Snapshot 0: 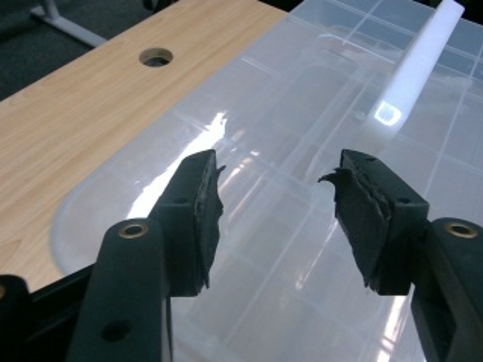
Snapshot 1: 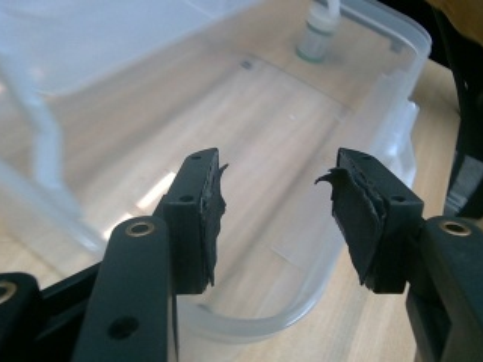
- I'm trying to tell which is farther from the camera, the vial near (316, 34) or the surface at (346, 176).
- The vial near (316, 34).
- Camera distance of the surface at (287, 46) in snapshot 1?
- 42.5 centimeters.
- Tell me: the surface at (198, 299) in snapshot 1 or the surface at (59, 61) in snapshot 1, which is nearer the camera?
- The surface at (198, 299) in snapshot 1.
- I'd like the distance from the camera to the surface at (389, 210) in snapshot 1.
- 7.8 centimeters.
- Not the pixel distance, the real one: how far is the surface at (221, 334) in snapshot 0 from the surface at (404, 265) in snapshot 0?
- 23.0 centimeters.
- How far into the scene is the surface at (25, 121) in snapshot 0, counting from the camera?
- 40.5 centimeters.
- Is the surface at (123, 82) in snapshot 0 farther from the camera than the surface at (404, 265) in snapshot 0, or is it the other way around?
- The surface at (123, 82) in snapshot 0.
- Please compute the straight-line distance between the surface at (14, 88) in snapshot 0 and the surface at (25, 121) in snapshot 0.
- 122.7 centimeters.
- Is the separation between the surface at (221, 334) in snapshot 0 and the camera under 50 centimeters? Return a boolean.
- True
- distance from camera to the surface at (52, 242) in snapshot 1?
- 20.4 centimeters.
